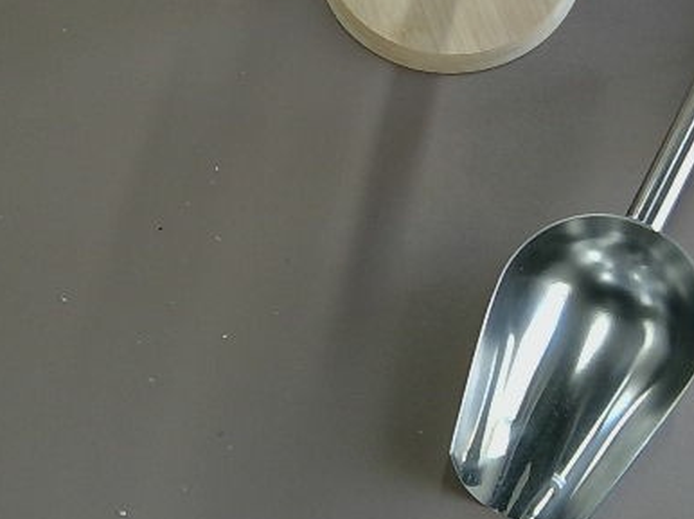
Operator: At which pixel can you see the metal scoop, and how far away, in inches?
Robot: column 581, row 363, 15.0 in
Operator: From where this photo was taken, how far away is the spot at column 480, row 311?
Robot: approx. 16.4 in
